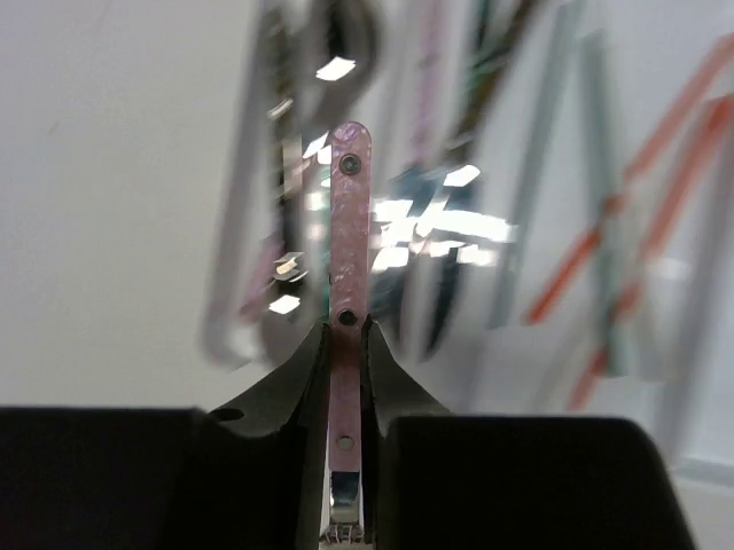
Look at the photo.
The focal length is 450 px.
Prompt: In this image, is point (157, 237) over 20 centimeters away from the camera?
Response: Yes

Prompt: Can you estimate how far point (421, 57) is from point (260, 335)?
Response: Approximately 19.8 centimeters

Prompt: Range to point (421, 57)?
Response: Approximately 26.8 centimeters

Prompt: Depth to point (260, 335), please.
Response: Approximately 29.0 centimeters

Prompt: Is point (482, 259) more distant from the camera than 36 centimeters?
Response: No

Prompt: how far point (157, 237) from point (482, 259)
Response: Approximately 21.4 centimeters

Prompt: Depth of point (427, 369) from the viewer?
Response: Approximately 27.5 centimeters

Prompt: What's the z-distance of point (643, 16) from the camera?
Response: Approximately 25.1 centimeters

